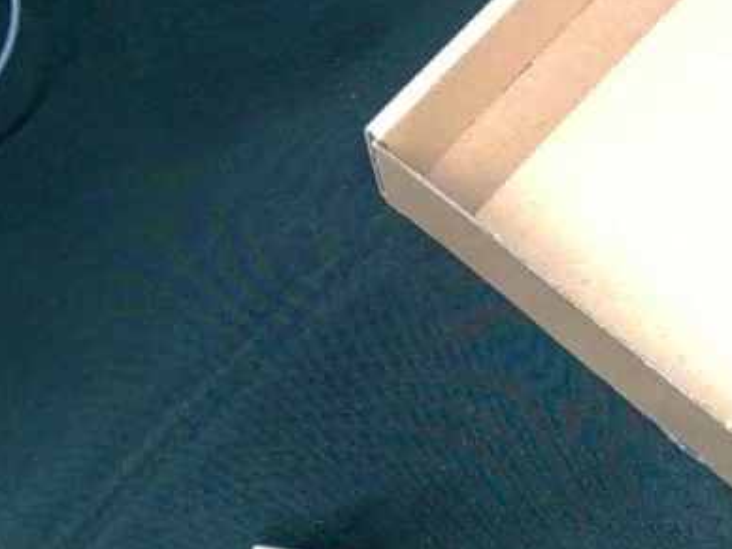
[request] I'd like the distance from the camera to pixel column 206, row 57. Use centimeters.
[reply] 26.8 cm.
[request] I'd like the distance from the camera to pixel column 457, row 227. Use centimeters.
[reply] 20.9 cm.
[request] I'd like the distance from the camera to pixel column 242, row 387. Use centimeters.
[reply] 22.5 cm.
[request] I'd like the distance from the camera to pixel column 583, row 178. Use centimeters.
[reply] 23.6 cm.
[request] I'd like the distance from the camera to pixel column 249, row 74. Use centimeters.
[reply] 26.3 cm.
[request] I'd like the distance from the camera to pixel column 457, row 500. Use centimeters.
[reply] 20.9 cm.
